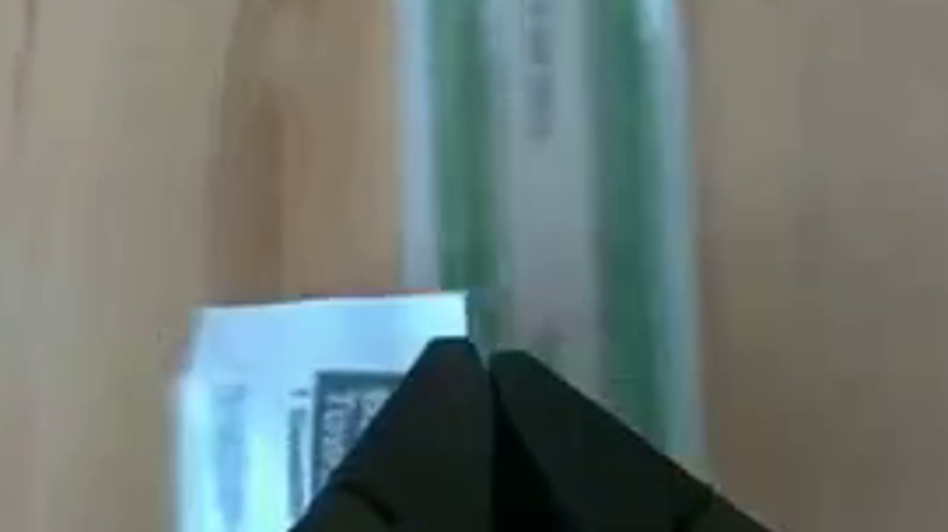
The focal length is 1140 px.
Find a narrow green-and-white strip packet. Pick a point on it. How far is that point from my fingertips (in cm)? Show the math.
Where the fingertips would meet: pixel (499, 397), depth ~ 11.0 cm
Narrow green-and-white strip packet: pixel (543, 61), depth ~ 14.0 cm
Ahead = object depth - fingertip depth = 14.0 - 11.0 = 3.0 cm
Right of the fingertips ~ 0.8 cm
Down from the fingertips ~ -3.6 cm
Distance = sqrt(ahead**2 + right**2 + down**2) = sqrt(3.0**2 + 0.8**2 + (-3.6)**2) = 4.8 cm
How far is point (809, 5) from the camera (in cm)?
12.9
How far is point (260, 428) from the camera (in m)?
0.15
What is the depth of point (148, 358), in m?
0.15
